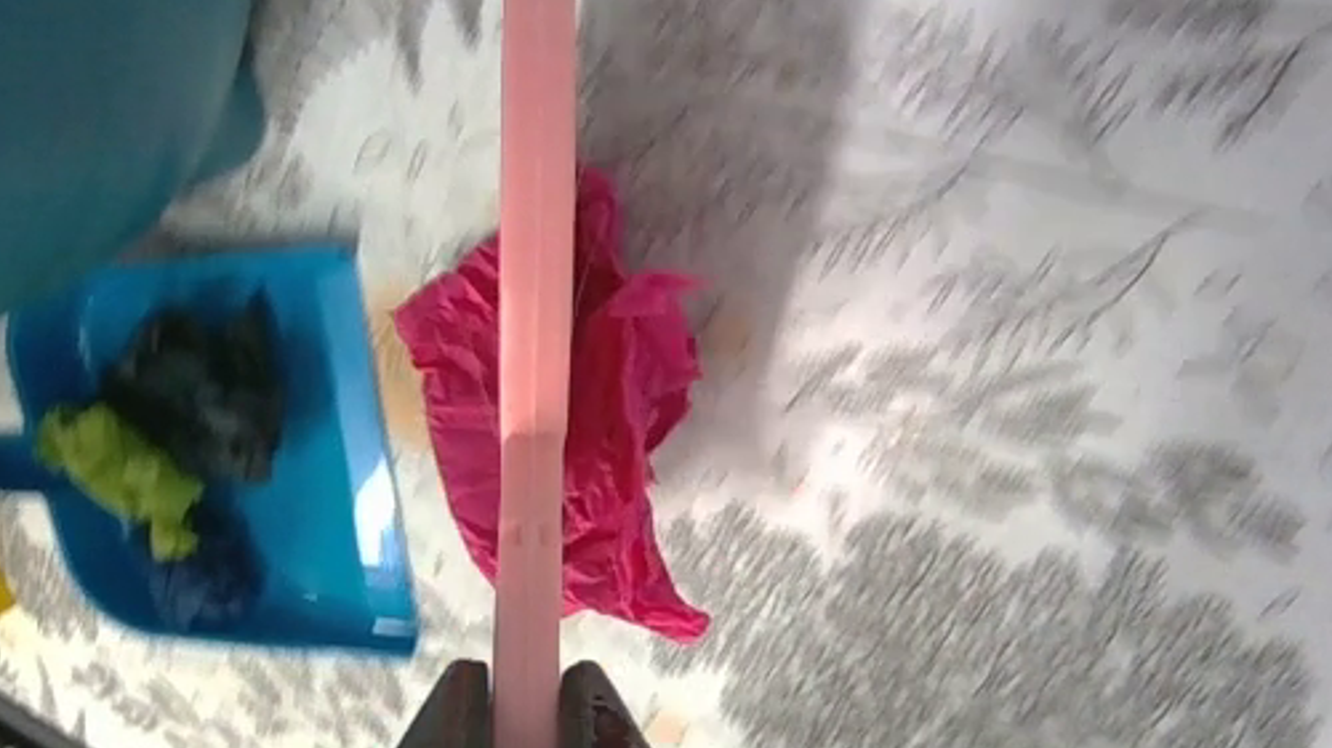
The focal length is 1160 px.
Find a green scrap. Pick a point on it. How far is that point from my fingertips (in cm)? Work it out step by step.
Where the fingertips would meet: at (526, 685), depth ≈ 14.9 cm
Green scrap: at (94, 448), depth ≈ 32.5 cm
Ahead = object depth - fingertip depth = 32.5 - 14.9 = 17.6 cm
Right of the fingertips ≈ -12.3 cm
Down from the fingertips ≈ -4.5 cm
Distance = √(ahead² + right² + down²) = √(17.6² + (-12.3)² + (-4.5)²) = 21.9 cm
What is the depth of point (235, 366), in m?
0.320
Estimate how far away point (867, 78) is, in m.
0.225
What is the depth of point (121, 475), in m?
0.331
